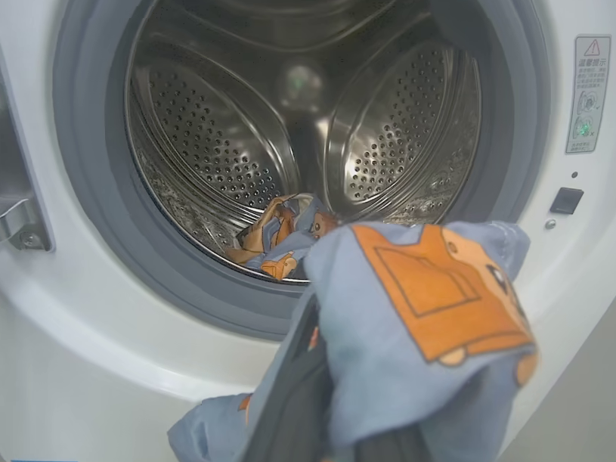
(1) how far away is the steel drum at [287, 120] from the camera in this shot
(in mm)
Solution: 602 millimeters
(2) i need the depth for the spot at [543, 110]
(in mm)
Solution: 246 millimeters
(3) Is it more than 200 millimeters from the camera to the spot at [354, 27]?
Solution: yes
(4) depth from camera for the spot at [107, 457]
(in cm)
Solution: 38.6 centimeters
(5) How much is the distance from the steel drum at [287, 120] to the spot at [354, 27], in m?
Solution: 0.170 meters
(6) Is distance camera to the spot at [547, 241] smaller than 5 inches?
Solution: no
